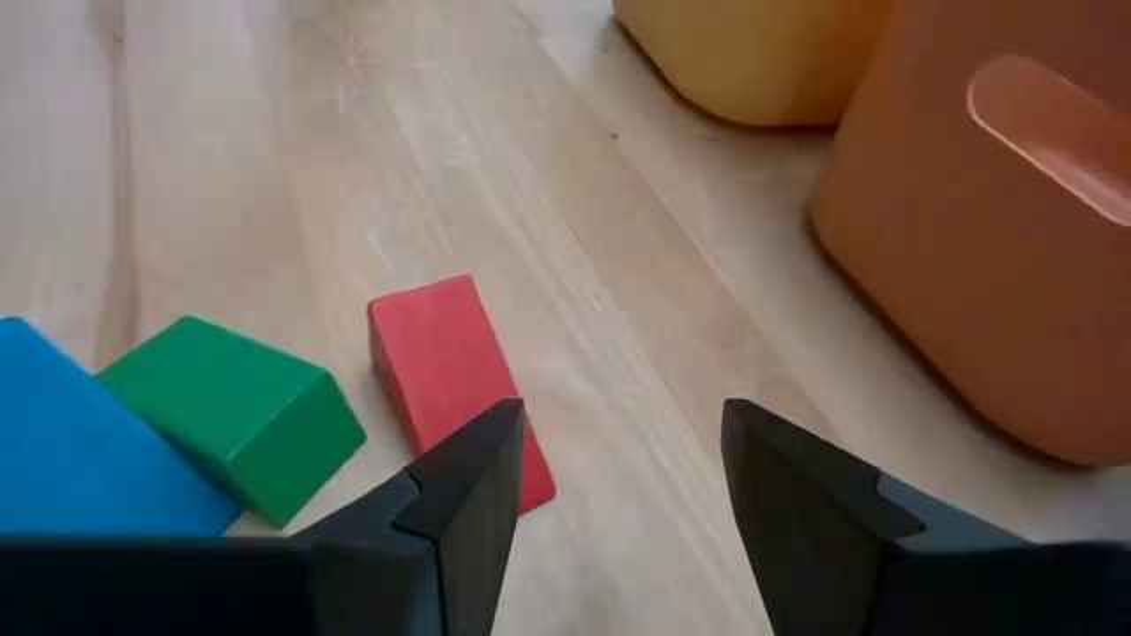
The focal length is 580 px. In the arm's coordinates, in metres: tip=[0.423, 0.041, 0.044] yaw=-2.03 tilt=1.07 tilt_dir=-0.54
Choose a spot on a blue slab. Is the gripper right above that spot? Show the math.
Blue slab: at (96, 477)
Where the gripper would land: (583, 523)
Offset right in the image ≈ -0.106 m
Offset up in the image ≈ -0.004 m
Image right, in the arm's axes = (cos(yaw), sin(yaw)) = (cos(-2.03), sin(-2.03)) = (-0.443, -0.896)
Image up, in the arm's axes = (-sin(yaw), cos(yaw)) = (0.896, -0.443)
Move = offset right × image right + offset up × image up = -0.106 × (-0.443, -0.896) + (-0.004) × (0.896, -0.443) = (0.043, 0.097) m
New position = tip + move = (0.423, 0.041) + (0.043, 0.097) = (0.466, 0.138) m
Length of the move = √(0.043² + 0.097²) = 0.106 m
Lined up (within 0.02 m)? 0.106 ≥ 0.02, so no
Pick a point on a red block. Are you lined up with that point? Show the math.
Red block: at (442, 368)
Where the gripper would land: (583, 523)
Offset right in the image ≈ -0.039 m
Offset up in the image ≈ 0.030 m
Image right, in the arm's axes = (cos(yaw), sin(yaw)) = (cos(-2.03), sin(-2.03)) = (-0.443, -0.896)
Image up, in the arm's axes = (-sin(yaw), cos(yaw)) = (0.896, -0.443)
Move = offset right × image right + offset up × image up = -0.039 × (-0.443, -0.896) + 0.030 × (0.896, -0.443) = (0.044, 0.022) m
New position = tip + move = (0.423, 0.041) + (0.044, 0.022) = (0.467, 0.063) m
Length of the move = √(0.044² + 0.022²) = 0.049 m
Lined up (within 0.02 m)? 0.049 ≥ 0.02, so no
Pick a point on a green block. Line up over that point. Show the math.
Green block: at (250, 407)
Where the gripper would land: (583, 523)
Offset right in the image ≈ -0.079 m
Offset up in the image ≈ 0.011 m
Image right, in the arm's axes = (cos(yaw), sin(yaw)) = (cos(-2.03), sin(-2.03)) = (-0.443, -0.896)
Image up, in the arm's axes = (-sin(yaw), cos(yaw)) = (0.896, -0.443)
Move = offset right × image right + offset up × image up = -0.079 × (-0.443, -0.896) + 0.011 × (0.896, -0.443) = (0.045, 0.066) m
New position = tip + move = (0.423, 0.041) + (0.045, 0.066) = (0.468, 0.107) m
Length of the move = √(0.045² + 0.066²) = 0.080 m
Lined up already (within 0.02 m)? 0.080 ≥ 0.02, so no
